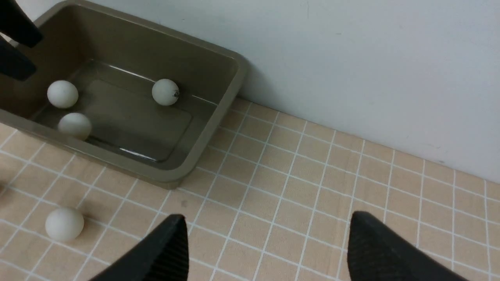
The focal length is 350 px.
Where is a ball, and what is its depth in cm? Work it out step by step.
Position in the image: (61, 91)
Edge pixels: (62, 80), (62, 108)
Apparent span = 108 - 80 = 28 px
Actual span: about 3.9 cm
Distance = focal length * actual span / apparent span = 350 * 3.9 / 28 = 48.8 cm
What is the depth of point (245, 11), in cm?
46.3
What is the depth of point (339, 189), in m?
0.511
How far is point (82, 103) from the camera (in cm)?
53.9
